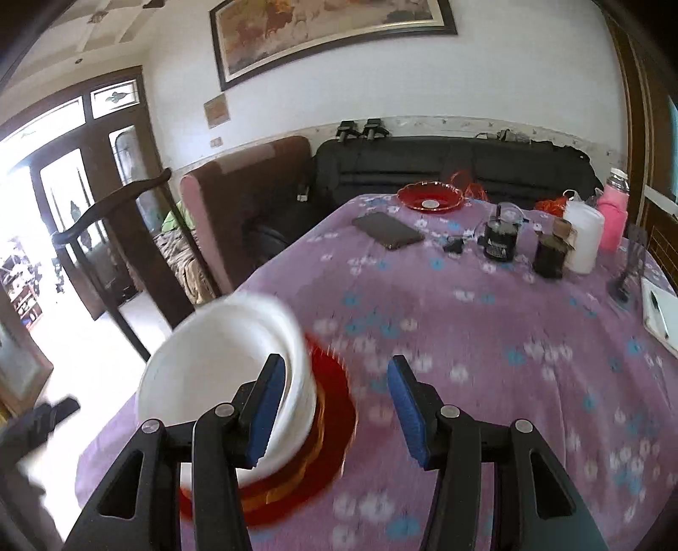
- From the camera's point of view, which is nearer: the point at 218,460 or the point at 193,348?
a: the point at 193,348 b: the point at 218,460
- b
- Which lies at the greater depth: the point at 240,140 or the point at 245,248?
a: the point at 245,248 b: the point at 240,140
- b
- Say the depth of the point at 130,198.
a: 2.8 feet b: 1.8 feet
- b
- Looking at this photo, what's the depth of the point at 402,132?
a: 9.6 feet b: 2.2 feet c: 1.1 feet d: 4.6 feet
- d
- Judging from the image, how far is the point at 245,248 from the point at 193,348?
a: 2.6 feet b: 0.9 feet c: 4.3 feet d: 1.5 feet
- c
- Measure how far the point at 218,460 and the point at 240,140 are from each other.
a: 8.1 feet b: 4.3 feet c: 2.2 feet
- a
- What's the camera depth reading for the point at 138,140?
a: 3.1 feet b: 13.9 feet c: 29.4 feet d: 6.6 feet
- d
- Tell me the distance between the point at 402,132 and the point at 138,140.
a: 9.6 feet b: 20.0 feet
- a
